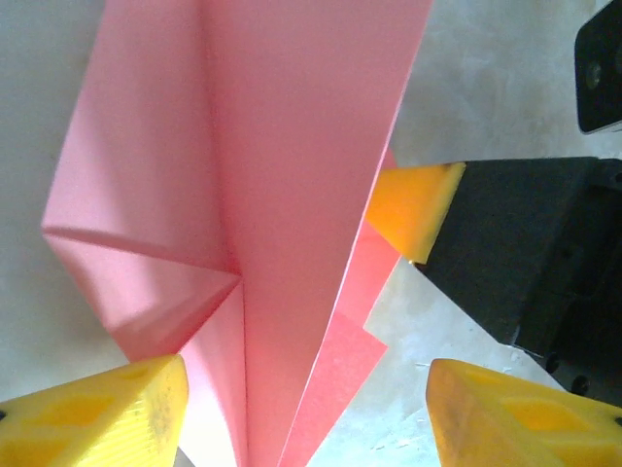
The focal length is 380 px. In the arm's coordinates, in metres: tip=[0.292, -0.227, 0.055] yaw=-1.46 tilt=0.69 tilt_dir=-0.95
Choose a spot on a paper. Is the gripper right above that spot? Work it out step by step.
Paper: pixel (171, 161)
Going straight down, the gripper lands at: (250, 336)
Offset right in the picture ≈ -0.019 m
Offset up in the picture ≈ 0.052 m
Picture right, in the arm's axes = (cos(yaw), sin(yaw)) = (cos(-1.46), sin(-1.46)) = (0.111, -0.994)
Picture up, in the arm's axes = (-sin(yaw), cos(yaw)) = (0.994, 0.111)
Move = offset right × picture right + offset up × picture up = -0.019 × (0.111, -0.994) + 0.052 × (0.994, 0.111) = (0.050, 0.025) m
Goal = tip + move = (0.292, -0.227) + (0.050, 0.025) = (0.342, -0.202) m
Distance to move = √(0.050² + 0.025²) = 0.056 m
Lined up (within 0.02 m)? 0.056 ≥ 0.02, so no
